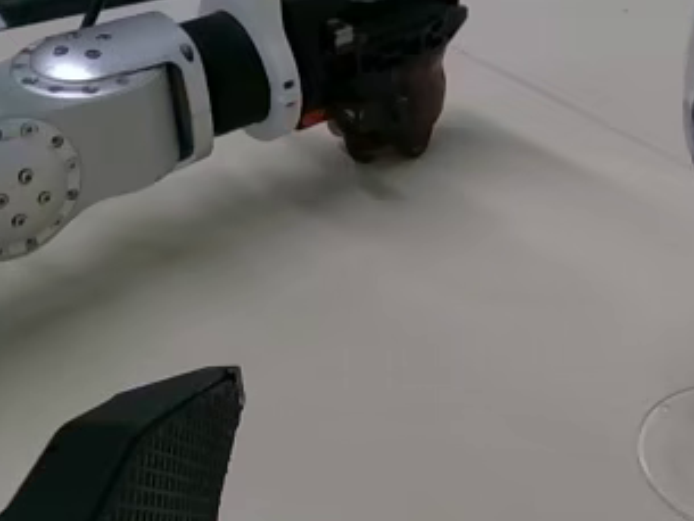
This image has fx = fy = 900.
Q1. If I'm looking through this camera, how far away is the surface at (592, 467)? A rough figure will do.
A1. 11 inches

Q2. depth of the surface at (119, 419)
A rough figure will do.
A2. 3 inches

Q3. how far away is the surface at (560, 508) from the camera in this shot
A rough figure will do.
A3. 11 inches

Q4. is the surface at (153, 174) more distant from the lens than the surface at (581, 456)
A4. yes

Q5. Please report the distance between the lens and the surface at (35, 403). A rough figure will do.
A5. 13 inches

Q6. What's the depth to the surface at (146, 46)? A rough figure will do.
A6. 14 inches

